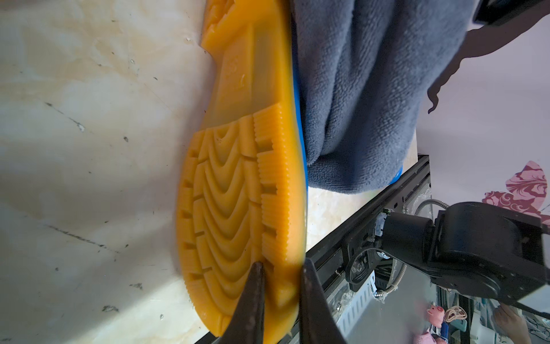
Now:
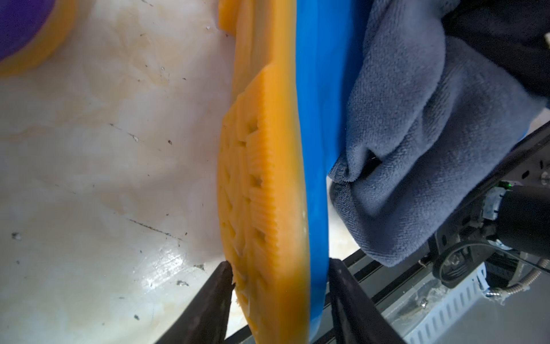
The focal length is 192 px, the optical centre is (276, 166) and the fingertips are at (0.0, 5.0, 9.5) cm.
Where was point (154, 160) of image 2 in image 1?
[101, 156]
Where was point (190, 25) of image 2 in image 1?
[171, 31]
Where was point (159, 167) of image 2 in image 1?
[107, 164]
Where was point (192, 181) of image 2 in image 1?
[145, 186]
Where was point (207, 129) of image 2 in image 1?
[171, 133]
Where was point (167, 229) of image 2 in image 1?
[101, 239]
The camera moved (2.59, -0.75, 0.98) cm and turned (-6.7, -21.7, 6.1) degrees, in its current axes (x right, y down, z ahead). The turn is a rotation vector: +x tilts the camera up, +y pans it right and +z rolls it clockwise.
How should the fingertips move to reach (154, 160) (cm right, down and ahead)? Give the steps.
Same point in image 1: (101, 156)
Lens distortion: small
Without the rotation = (101, 156) rotated by (6.7, 21.7, -6.1) degrees = (202, 149)
Parallax in x = 202 − 154 = 48 px
Pixels from centre = 202 − 276 = -74 px
Depth = (focal length × move right − pixels from centre × move ahead) / parallax = (192 × 2.59 − (-74) × 0.98) / 48 = (497.28 − (-72.52)) / 48 = 569.8 / 48 = 11.9 cm
Right of the camera = (x − centre x) × depth / focal length = (154 − 276) × 11.9 / 192 = -7.6 cm
Down from the camera = (y − centre y) × depth / focal length = (160 − 166) × 11.9 / 192 = -0.4 cm
From the fingertips = (right, down, depth) − fingertips = (-7.6, -0.4, 11.9) − (0.0, 5.0, 9.5) = (-7.6, -5.4, 2.4) cm
Would closing now pinch that exact spot? no
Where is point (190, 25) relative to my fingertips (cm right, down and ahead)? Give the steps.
Same point in image 1: (171, 31)
Lens distortion: small
Without the rotation = (171, 31) rotated by (6.7, 21.7, -6.1) degrees = (234, 24)
Parallax in x = 234 − 190 = 44 px
Pixels from centre = 234 − 276 = -42 px
Depth = (focal length × move right − pixels from centre × move ahead) / parallax = (192 × 2.59 − (-42) × 0.98) / 44 = (497.28 − (-41.16)) / 44 = 538.44 / 44 = 12.2 cm
Right of the camera ≈ -5.4 cm
Down from the camera ≈ -8.4 cm
From the fingertips = (right, down, depth) − fingertips = (-5.4, -8.4, 12.2) − (0.0, 5.0, 9.5) = (-5.4, -13.4, 2.7) cm
Would closing now pinch that exact spot? no
